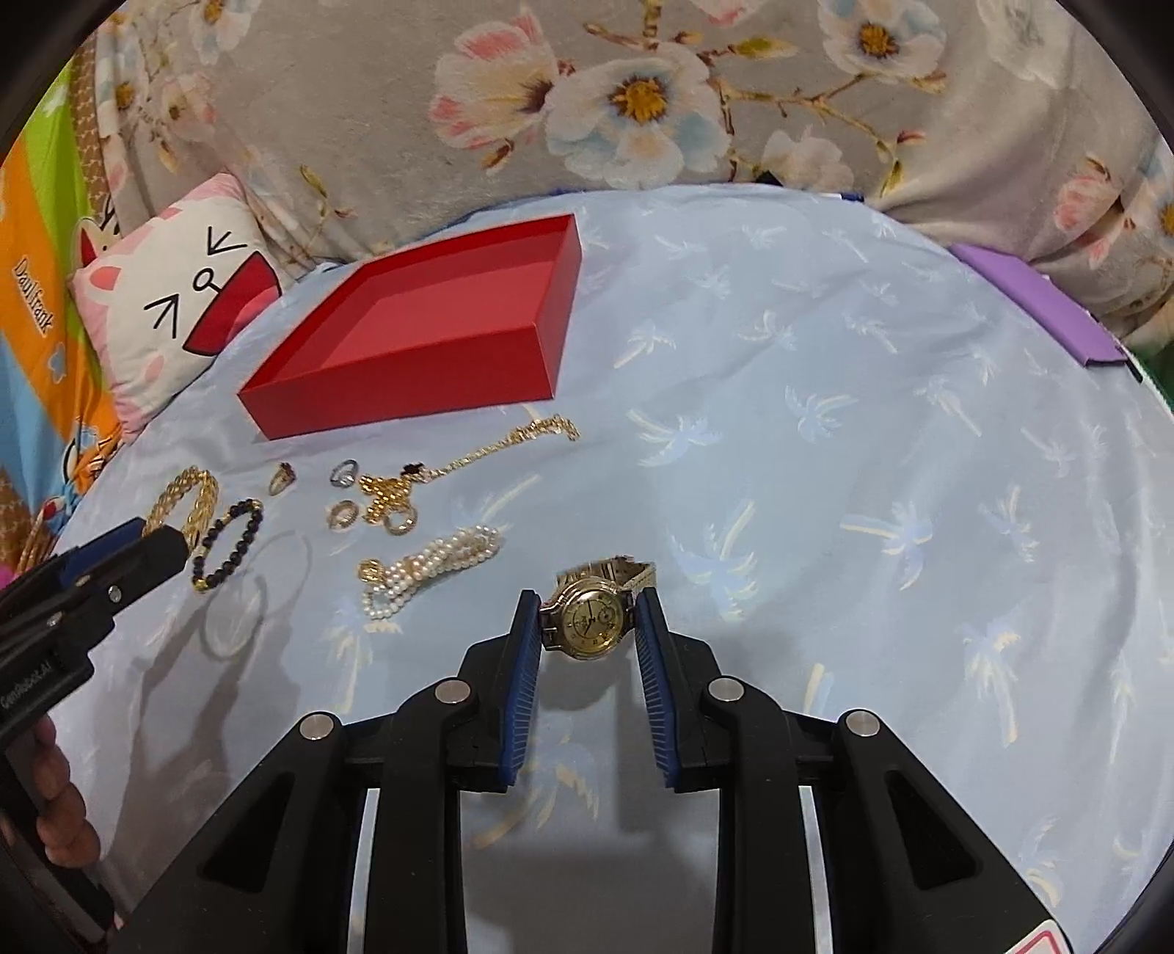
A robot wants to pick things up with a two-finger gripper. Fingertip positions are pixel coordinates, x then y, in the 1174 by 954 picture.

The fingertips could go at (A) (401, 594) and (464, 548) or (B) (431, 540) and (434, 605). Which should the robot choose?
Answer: B

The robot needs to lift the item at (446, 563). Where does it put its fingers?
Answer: [[426, 615], [427, 537]]

